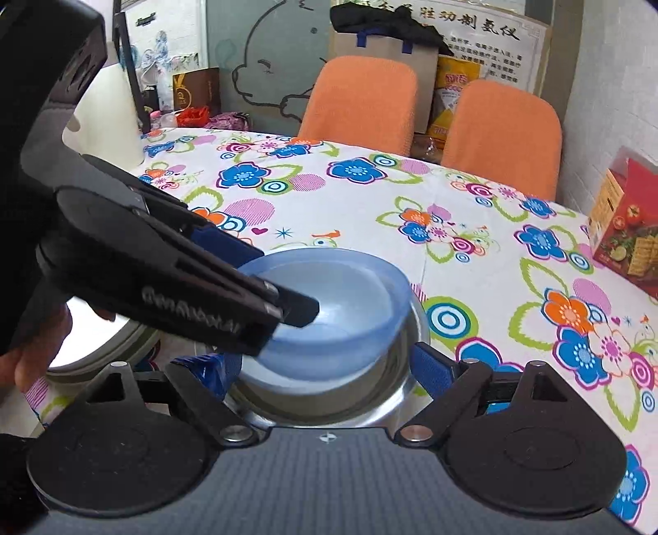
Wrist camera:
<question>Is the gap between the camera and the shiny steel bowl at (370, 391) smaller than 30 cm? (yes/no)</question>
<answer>yes</answer>
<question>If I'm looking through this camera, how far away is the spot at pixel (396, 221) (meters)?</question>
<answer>0.350 m</answer>
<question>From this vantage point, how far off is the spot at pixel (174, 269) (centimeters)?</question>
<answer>8.3 cm</answer>
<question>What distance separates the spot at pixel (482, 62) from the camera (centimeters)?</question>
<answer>94.9 cm</answer>
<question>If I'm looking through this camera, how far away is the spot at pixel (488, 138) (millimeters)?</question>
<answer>758 mm</answer>
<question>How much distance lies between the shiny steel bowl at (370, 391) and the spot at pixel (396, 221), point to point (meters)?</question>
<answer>0.245 m</answer>
